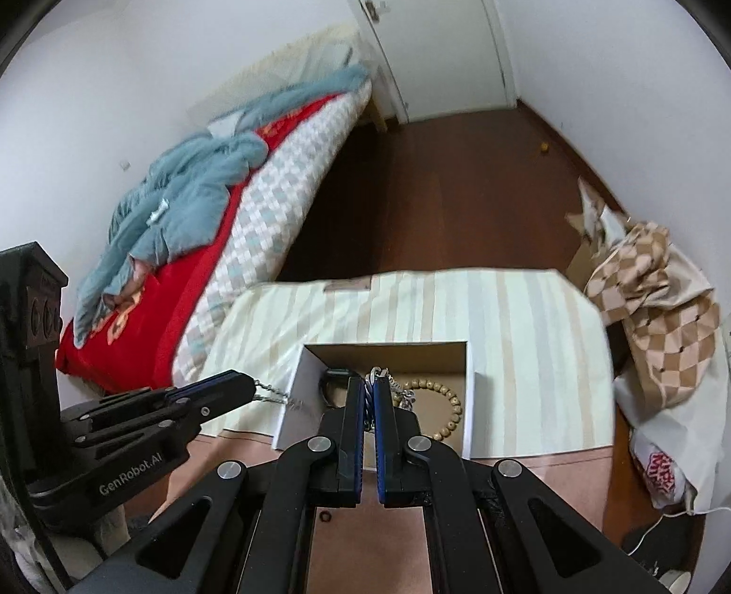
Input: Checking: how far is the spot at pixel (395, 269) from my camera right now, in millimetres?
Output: That's 1056 mm.
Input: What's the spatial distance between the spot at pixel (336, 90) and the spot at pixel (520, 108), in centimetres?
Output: My estimate is 135.8 cm.
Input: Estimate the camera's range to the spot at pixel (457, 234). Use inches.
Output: Maybe 41.6 in.
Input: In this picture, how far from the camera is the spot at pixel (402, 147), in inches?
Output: I'd estimate 65.8 in.
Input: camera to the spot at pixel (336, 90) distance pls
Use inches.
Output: Roughly 50.7 in from the viewpoint.
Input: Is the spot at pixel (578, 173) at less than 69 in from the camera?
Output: Yes.
